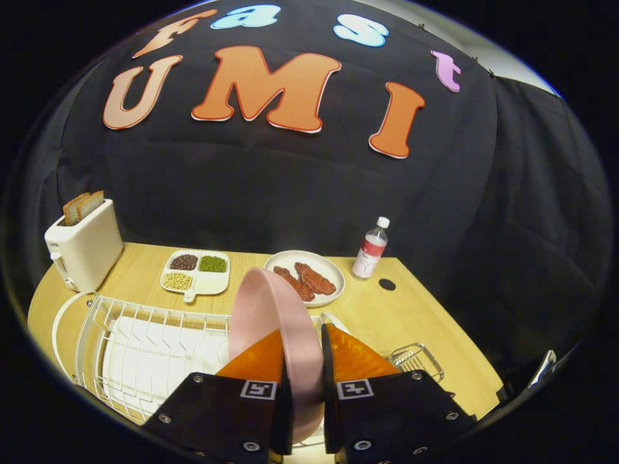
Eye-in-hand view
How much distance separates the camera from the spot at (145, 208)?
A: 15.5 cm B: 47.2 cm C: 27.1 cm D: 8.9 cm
B

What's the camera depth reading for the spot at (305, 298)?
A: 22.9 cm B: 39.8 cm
B

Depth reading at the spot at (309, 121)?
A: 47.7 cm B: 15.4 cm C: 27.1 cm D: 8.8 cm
A

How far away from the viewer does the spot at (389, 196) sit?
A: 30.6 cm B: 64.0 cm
B

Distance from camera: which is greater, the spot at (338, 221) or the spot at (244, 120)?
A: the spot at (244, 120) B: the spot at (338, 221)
B

